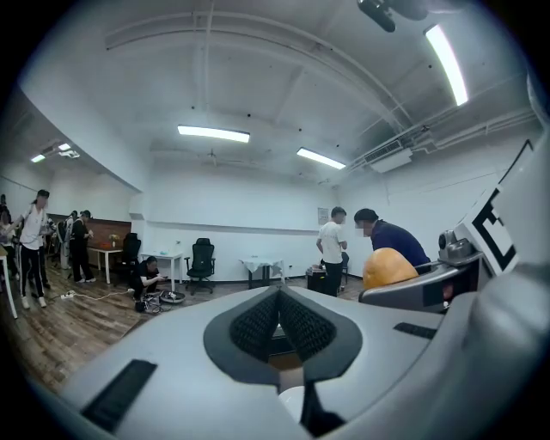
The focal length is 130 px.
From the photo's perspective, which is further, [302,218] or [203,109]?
[302,218]

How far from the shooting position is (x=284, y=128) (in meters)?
2.461

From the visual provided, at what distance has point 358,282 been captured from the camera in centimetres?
311.9

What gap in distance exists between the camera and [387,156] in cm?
221.5

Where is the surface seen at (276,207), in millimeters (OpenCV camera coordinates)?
(-45, -396, 3730)

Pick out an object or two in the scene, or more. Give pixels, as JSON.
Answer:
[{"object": "food", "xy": [389, 269]}]

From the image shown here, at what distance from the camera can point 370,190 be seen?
3317mm

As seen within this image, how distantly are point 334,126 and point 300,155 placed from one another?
1211 mm

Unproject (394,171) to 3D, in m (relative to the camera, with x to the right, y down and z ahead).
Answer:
(3.097, -1.321, 2.619)

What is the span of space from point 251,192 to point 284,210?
3.611 feet

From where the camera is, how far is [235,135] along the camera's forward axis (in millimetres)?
1931

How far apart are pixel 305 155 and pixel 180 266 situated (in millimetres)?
3912

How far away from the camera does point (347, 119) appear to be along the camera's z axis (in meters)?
2.087

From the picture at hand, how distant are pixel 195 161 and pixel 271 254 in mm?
3379

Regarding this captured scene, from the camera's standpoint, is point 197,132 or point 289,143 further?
point 289,143

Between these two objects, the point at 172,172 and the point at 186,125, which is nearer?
the point at 186,125

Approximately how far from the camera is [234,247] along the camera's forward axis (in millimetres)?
3249

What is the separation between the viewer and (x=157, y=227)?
102.57 inches
